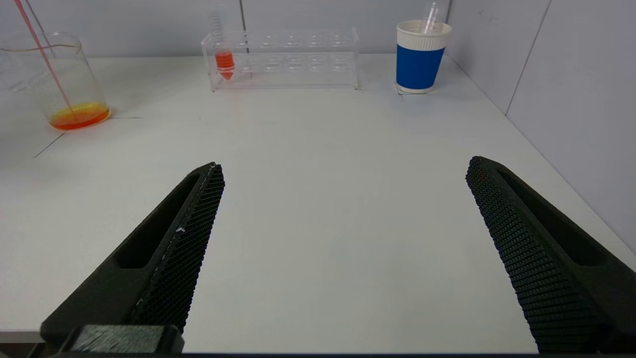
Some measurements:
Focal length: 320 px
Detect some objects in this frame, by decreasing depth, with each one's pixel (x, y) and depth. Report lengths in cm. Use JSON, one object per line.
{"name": "clear test tube rack", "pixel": [324, 58], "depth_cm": 56.1}
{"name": "blue paper cup", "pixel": [419, 55], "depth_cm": 45.8}
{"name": "clear plastic beaker", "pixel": [58, 76], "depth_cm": 39.3}

